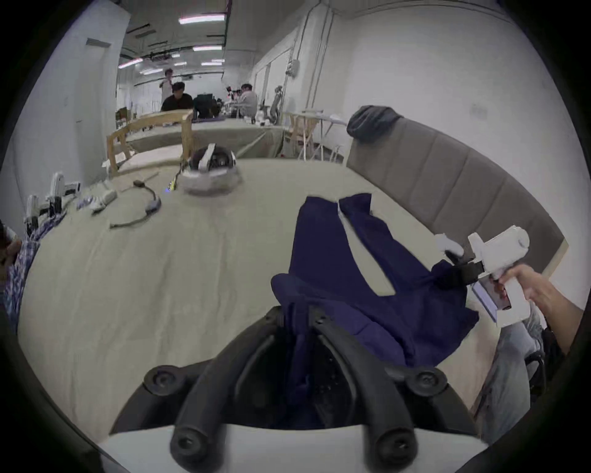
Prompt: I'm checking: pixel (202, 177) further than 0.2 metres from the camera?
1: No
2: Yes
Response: 2

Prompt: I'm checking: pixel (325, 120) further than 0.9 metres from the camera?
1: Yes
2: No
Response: 1

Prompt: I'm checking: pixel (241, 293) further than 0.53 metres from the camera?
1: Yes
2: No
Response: 2

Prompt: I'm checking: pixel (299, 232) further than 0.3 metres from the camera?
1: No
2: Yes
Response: 2

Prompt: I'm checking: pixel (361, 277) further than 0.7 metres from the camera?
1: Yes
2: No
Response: 2

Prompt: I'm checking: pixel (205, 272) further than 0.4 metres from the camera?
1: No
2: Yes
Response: 1

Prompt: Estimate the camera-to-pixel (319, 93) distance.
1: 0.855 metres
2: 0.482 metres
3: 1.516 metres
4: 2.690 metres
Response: 4

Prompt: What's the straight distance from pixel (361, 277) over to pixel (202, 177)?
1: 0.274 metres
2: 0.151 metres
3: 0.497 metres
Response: 3

